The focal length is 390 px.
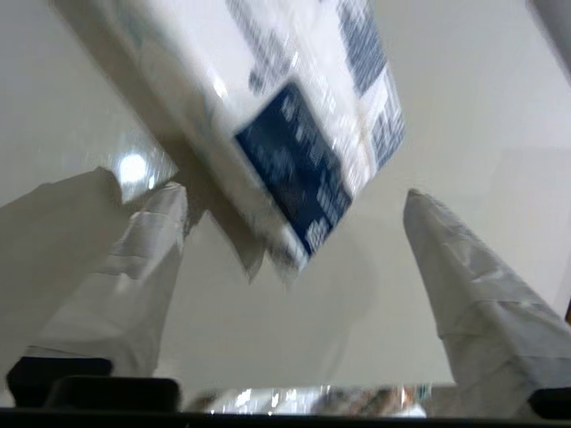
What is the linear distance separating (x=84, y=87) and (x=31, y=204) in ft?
0.18

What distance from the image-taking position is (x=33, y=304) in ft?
0.52

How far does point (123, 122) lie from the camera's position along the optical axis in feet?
0.56

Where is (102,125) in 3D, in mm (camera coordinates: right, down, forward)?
(-82, -39, 168)

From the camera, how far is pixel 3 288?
15.2 centimetres

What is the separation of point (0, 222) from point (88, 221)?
0.03m

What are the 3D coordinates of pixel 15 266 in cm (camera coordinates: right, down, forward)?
(-11.3, 2.2, 15.5)

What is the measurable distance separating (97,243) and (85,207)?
1.7 cm

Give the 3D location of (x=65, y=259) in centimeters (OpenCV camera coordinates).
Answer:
(-9.7, 2.0, 16.5)

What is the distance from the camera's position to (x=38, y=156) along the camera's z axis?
0.16 metres

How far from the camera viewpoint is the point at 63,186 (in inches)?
6.41

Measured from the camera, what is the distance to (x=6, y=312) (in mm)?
153

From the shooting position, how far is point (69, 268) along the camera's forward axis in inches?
6.47

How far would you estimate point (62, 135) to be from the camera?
0.16 metres

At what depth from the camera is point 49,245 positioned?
161mm
